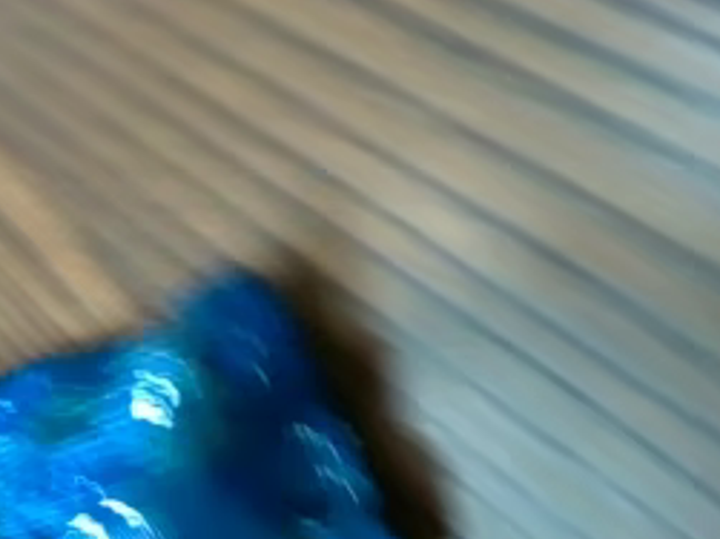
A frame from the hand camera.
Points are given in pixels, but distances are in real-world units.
**Question:** Pixel (210, 500) and pixel (494, 460): distance? Round it.
**Answer:** It's about 4 centimeters.

**Question:** Ranking pixel (698, 170) and pixel (405, 170) by distance from the camera, which comes out farther?
**Answer:** It's pixel (405, 170).

**Question:** Which is closer to the camera if you compare pixel (494, 460) and pixel (701, 64)?
**Answer:** pixel (701, 64)

**Question:** Give the 3D distance separating pixel (698, 170) and pixel (405, 170). Round it.
**Answer:** Looks like 4 centimeters.

**Question:** how far is pixel (701, 64) from pixel (362, 38) in real life
Round it.
**Answer:** My estimate is 4 centimeters.

**Question:** Please verify whether the lens is less than 30 centimeters from pixel (308, 371).
**Answer:** Yes

**Question:** How far is pixel (362, 38) from me, looking through this camera? Round it.
**Answer:** About 12 centimeters.

**Question:** How far does the camera sit from pixel (210, 500)? Round it.
**Answer:** I'd say 13 centimeters.

